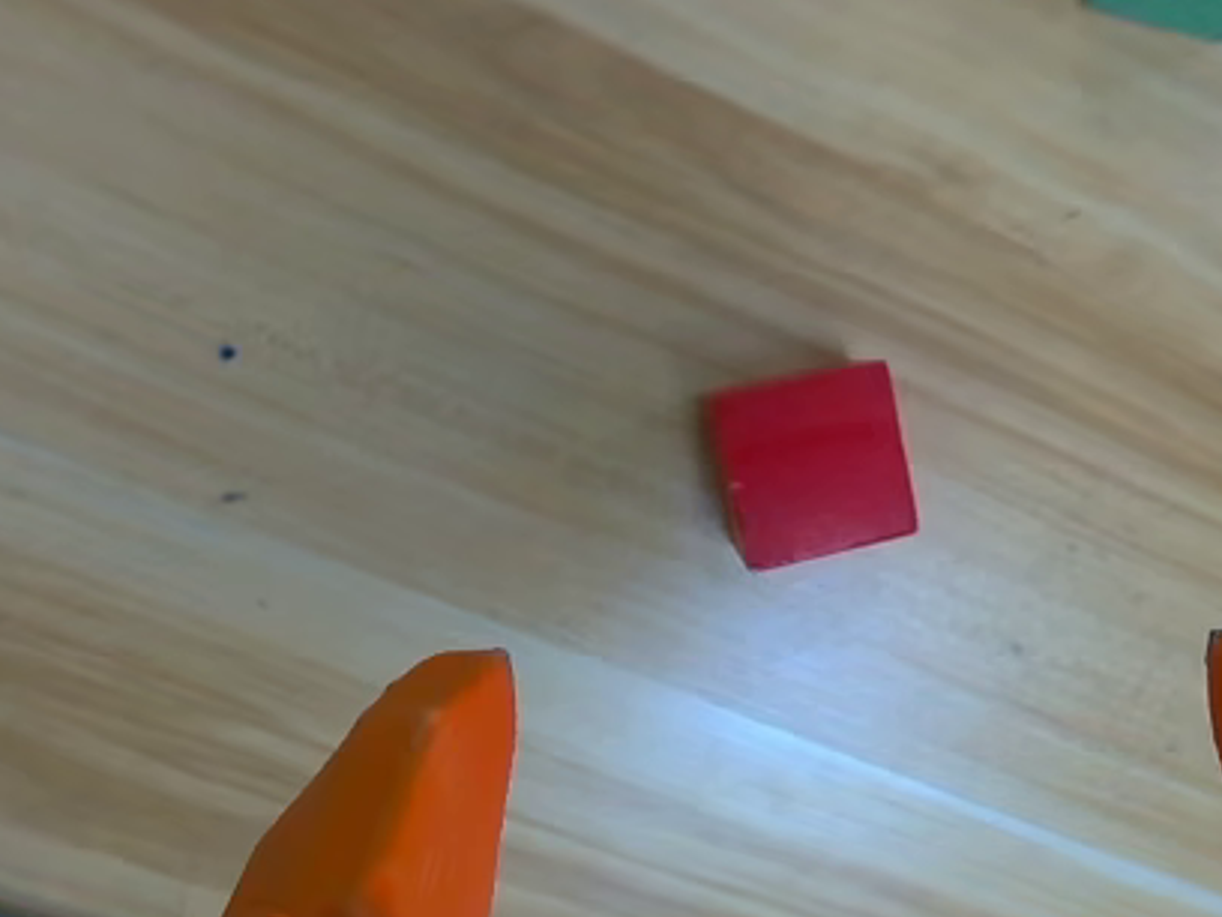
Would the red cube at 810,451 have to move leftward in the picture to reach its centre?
Yes

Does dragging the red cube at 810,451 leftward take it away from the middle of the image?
No

